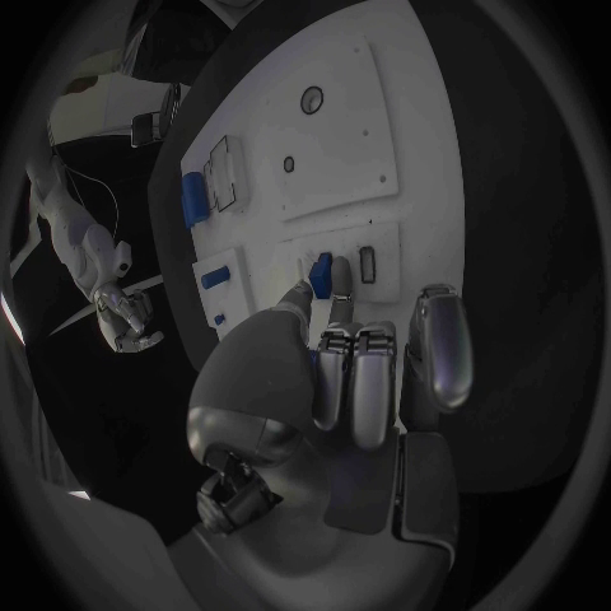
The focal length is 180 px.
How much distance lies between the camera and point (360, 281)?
13.7cm

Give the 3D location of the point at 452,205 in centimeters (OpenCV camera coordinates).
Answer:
(10.1, -5.7, 8.9)

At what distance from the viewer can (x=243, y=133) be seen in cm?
15.3

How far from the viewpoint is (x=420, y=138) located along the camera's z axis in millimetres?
85

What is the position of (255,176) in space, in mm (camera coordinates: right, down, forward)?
(-58, -114, 165)

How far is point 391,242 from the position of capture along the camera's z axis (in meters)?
0.115

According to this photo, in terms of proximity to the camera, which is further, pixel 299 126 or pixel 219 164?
pixel 219 164

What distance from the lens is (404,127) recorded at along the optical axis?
0.088 m

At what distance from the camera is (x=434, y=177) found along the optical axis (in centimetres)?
8.9

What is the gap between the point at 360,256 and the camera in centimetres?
12.9

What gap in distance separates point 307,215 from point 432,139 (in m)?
0.115

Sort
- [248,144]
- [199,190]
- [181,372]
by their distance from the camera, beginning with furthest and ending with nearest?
1. [181,372]
2. [199,190]
3. [248,144]

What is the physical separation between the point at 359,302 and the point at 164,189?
0.493 metres

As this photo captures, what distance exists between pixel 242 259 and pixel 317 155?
0.135 metres

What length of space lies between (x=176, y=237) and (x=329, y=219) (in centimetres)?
38.5

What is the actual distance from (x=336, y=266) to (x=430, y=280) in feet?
0.245

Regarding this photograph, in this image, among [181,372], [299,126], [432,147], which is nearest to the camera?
[432,147]

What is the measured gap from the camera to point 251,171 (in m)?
0.165

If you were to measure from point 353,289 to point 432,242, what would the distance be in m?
0.070

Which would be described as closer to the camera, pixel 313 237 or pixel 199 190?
pixel 313 237

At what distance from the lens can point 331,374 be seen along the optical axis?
0.072 m

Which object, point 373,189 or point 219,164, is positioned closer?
point 373,189

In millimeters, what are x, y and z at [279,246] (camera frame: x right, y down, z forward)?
(-29, -48, 167)
